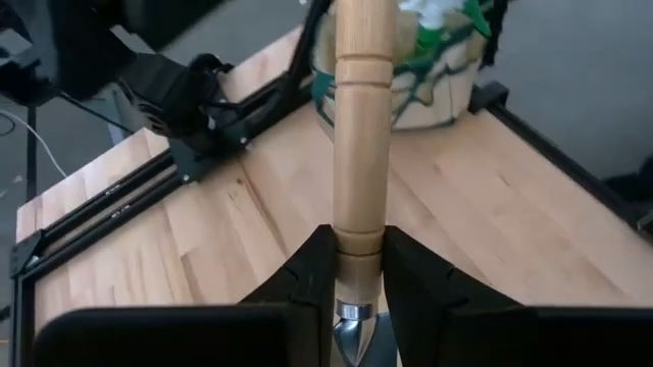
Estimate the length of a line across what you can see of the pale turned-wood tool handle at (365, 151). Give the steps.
True span ≈ 1.6 cm
Endpoints: (335, 151), (388, 152)
Apparent span = √((388 − 335)² + (152 − 151)²) = 53 px
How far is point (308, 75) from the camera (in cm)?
54.0
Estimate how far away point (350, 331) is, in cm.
10.7
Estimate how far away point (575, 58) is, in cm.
139.9
